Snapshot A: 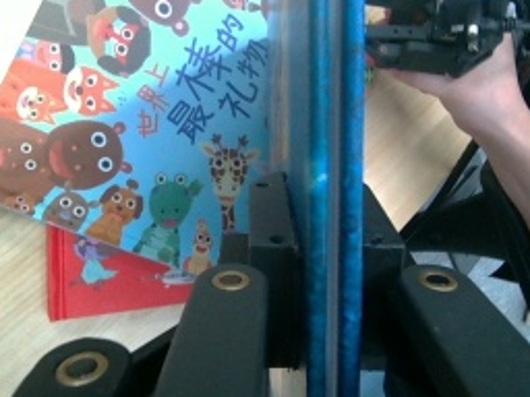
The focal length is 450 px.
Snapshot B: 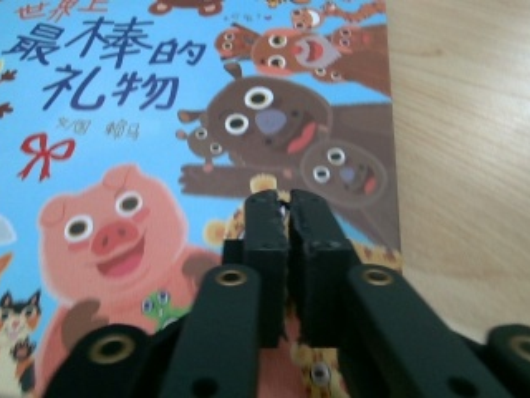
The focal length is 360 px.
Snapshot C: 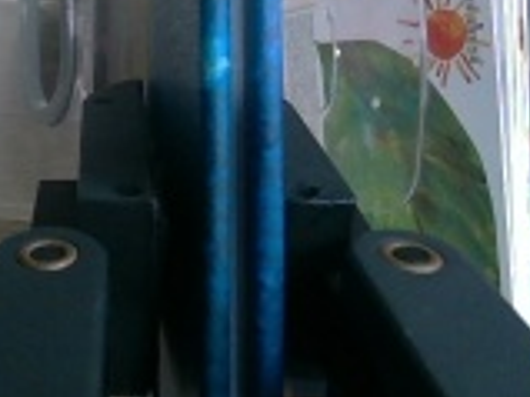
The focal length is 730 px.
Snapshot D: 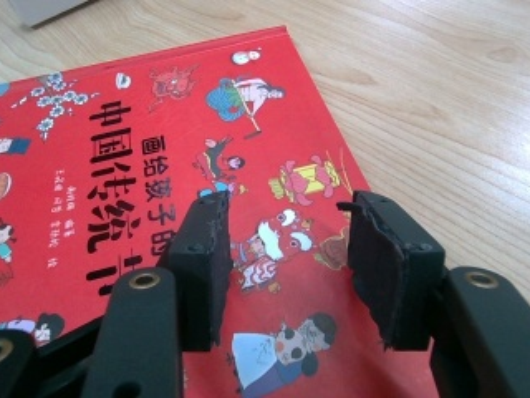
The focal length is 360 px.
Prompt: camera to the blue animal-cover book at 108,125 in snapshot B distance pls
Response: 0.143 m.

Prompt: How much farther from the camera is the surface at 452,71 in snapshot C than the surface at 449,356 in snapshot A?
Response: 0.283 m.

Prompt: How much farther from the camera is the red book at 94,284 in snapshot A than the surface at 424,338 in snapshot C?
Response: 0.224 m.

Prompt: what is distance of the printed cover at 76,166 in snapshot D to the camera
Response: 0.141 m.

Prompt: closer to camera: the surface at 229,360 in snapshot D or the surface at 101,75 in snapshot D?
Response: The surface at 229,360 in snapshot D.

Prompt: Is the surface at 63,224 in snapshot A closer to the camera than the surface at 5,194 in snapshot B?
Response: No.

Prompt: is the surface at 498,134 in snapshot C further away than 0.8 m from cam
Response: No.

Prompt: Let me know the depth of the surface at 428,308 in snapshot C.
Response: 0.073 m.

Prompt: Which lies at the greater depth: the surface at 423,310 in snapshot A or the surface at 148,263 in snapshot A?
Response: The surface at 148,263 in snapshot A.

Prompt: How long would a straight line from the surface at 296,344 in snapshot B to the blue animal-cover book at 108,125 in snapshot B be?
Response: 0.110 m.

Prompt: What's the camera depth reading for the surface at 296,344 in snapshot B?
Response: 0.092 m.

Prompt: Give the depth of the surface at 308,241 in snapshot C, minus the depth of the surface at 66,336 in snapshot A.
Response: -0.210 m.

